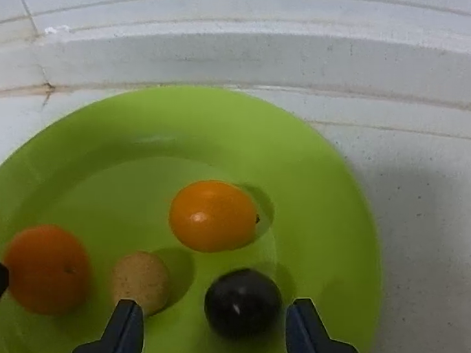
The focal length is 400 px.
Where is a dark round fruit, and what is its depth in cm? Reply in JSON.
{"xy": [242, 300], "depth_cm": 14.6}
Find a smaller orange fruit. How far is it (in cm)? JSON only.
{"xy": [212, 215], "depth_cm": 16.6}
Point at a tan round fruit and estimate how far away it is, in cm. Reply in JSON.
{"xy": [139, 279], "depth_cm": 15.9}
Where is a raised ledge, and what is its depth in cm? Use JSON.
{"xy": [272, 41], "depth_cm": 22.5}
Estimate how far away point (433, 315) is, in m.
0.156
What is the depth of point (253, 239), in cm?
18.3
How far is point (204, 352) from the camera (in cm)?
15.8
